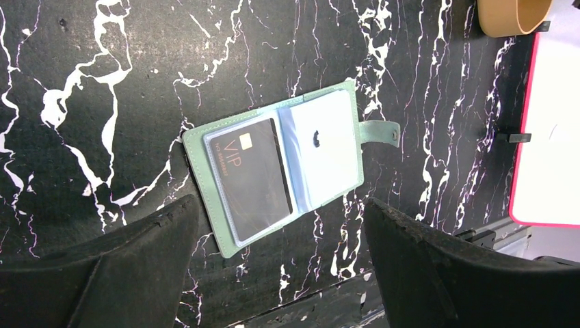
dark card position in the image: [249, 179]
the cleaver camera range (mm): not in this picture
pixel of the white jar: not in frame
